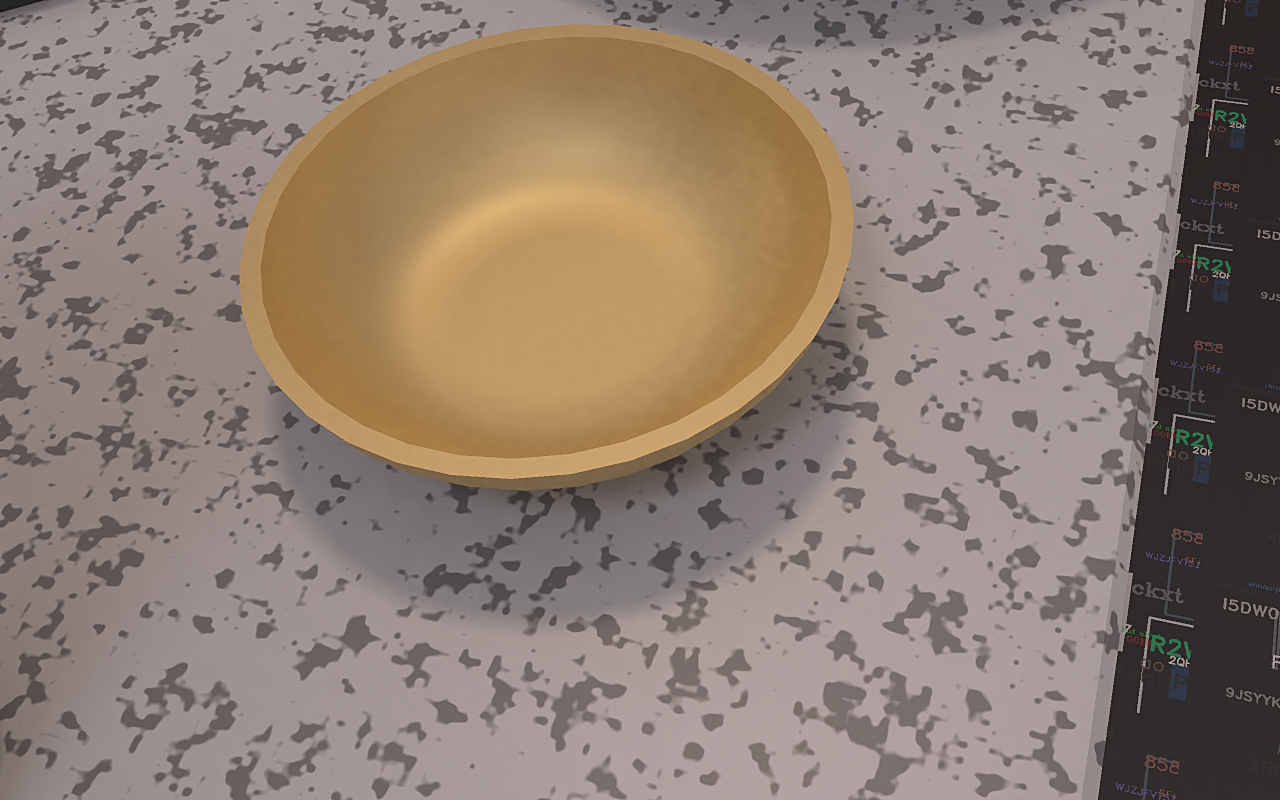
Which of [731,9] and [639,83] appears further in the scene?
[731,9]

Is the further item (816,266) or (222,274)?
(222,274)

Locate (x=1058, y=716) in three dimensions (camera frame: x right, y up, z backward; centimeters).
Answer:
(5.1, -3.8, -18.3)

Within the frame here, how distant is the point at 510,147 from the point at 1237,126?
3.914ft

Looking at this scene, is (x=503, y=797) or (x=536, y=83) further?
(x=536, y=83)

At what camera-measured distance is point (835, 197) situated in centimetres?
20.8

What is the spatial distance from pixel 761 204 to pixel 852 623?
0.066 m

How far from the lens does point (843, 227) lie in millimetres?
205

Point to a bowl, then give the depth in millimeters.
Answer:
(547, 255), 232 millimeters

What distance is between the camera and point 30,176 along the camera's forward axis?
26.0 cm

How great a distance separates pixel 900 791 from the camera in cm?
18.0

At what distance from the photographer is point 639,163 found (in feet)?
0.781

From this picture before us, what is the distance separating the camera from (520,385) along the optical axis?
0.713 feet

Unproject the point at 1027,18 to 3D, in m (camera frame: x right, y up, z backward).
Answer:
(0.067, 0.066, -0.261)

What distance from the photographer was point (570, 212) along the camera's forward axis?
9.34 inches

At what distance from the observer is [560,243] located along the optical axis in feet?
0.766

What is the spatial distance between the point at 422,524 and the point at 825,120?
97mm

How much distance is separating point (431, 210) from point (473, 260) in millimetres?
11
